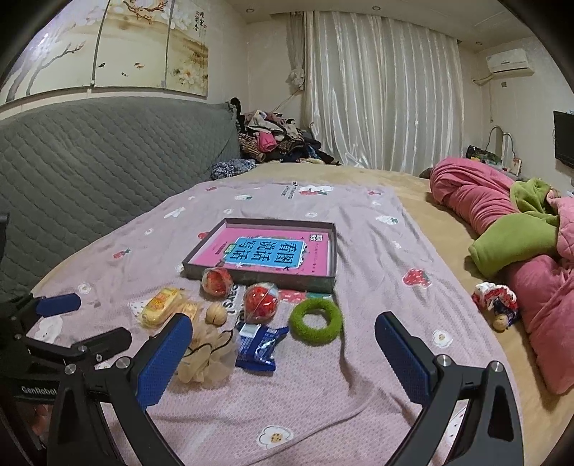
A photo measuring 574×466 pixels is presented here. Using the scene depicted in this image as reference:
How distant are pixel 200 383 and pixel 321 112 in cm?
278.5

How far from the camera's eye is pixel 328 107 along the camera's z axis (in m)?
2.17

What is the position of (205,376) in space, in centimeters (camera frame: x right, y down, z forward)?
(-9.1, 14.3, 20.8)

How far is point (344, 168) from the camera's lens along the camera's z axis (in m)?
1.50

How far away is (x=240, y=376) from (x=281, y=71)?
313.6 cm

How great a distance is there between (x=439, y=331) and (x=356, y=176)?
117.6 centimetres

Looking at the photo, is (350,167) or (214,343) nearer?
(214,343)

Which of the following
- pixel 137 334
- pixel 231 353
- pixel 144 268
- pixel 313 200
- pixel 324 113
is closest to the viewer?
pixel 231 353

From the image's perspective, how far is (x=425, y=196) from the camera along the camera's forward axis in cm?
93.0

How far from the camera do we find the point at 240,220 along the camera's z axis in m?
0.60

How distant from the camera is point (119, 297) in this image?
34.0 centimetres

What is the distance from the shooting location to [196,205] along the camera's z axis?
2.559ft

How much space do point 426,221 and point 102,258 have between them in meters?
1.02

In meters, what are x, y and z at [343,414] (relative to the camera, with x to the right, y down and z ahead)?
(0.062, 0.175, 0.181)

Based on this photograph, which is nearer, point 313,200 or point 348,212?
point 348,212

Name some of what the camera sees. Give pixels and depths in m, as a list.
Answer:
- blue wrapper (259, 344): 0.248 m

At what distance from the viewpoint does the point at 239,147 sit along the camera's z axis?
1.77 meters

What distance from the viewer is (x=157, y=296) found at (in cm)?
32.1
